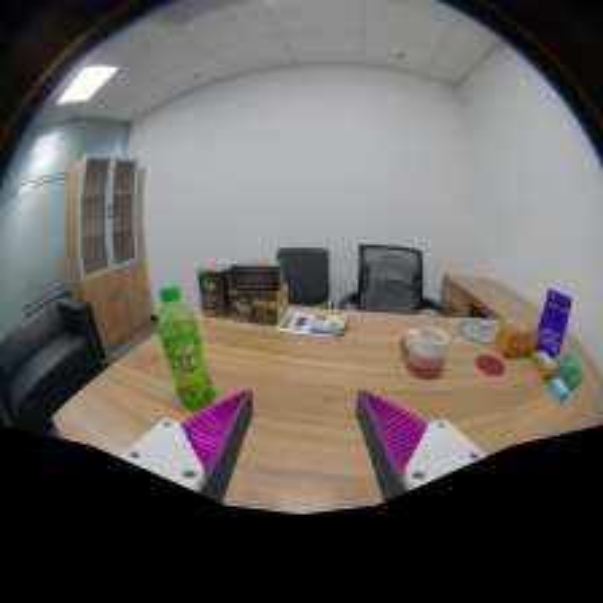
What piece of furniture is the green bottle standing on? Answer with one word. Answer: Table
Tell me the distance between the camera and the pale wooden worktop @ x=302, y=378. Roughly is fine. Answer: 0.4 metres.
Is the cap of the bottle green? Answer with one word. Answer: Yes
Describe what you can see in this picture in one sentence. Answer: A gripper with two magenta-lined jaws faces a wooden table holding a green bottle, a two-tone mug, dark boxes, papers and small packages, with chairs and a glass-doored cabinet around it in an office.
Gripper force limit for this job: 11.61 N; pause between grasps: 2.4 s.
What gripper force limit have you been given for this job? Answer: 11.61 N
